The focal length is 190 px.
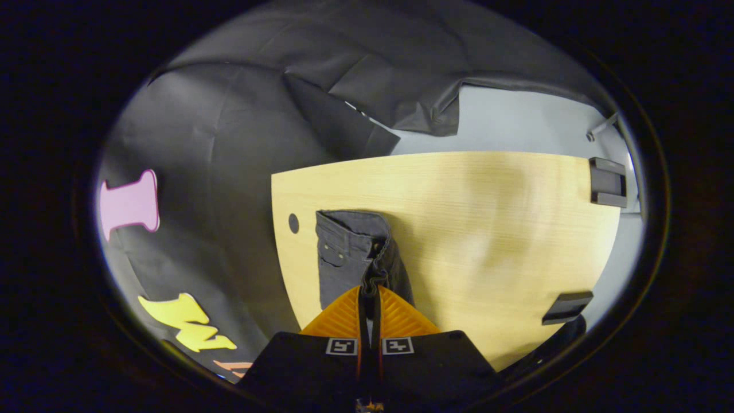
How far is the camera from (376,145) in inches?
36.24

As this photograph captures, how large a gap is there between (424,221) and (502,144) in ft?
2.548

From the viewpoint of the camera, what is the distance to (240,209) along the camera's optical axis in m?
0.429

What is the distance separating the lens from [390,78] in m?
0.546

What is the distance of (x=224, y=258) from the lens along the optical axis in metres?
0.378

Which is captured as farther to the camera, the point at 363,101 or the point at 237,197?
the point at 363,101

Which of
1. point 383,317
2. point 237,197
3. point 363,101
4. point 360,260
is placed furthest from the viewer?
point 363,101

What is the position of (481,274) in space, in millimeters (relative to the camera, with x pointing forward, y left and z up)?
(178, -137, -87)

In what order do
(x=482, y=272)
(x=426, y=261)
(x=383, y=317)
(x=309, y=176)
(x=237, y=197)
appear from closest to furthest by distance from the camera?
1. (x=383, y=317)
2. (x=482, y=272)
3. (x=426, y=261)
4. (x=309, y=176)
5. (x=237, y=197)

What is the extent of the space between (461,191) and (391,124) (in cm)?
78.8

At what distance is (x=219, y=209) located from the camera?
37.2cm

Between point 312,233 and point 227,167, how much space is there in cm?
32.4

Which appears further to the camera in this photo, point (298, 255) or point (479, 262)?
point (298, 255)

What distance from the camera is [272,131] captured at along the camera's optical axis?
44.2cm

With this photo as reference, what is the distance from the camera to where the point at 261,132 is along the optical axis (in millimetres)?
420

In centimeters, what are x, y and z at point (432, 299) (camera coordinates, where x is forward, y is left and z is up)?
(22.3, -9.2, -14.3)

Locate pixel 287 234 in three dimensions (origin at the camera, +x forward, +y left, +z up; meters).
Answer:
(0.462, 0.220, -0.072)

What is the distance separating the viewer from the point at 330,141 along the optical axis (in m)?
0.639

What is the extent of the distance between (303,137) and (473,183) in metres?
0.520

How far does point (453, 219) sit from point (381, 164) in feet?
0.415

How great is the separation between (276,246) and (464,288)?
1.753 ft

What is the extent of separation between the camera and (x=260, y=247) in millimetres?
484

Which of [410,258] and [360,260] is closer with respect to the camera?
[410,258]
